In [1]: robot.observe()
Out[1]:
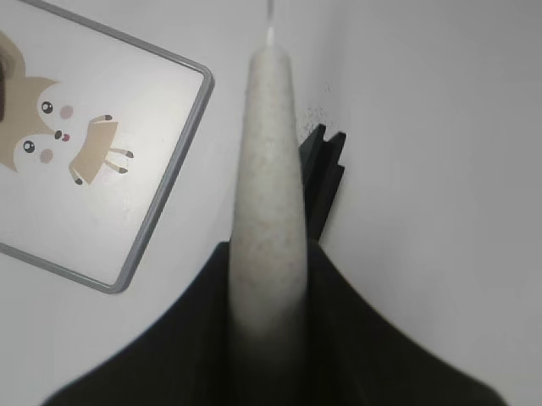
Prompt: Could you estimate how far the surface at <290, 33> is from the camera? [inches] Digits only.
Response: 16.4

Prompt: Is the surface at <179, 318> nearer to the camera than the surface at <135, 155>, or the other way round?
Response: surface at <179, 318>

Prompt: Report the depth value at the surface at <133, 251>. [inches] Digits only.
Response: 15.3

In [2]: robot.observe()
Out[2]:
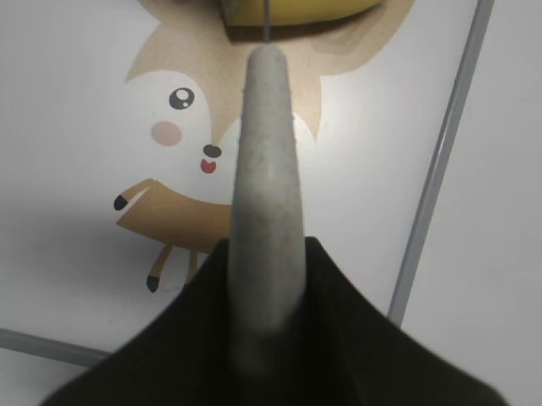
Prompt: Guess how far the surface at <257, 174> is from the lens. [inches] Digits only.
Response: 3.8

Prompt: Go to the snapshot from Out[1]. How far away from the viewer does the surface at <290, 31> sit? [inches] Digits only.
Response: 16.4

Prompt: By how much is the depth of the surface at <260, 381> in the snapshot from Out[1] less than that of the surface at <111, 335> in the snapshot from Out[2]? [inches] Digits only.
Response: 4.1

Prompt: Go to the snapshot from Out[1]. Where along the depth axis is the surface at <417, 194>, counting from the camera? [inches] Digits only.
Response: 16.4

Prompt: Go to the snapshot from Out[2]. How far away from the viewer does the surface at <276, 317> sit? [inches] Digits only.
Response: 3.5

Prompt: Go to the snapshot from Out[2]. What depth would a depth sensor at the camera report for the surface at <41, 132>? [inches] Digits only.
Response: 7.3

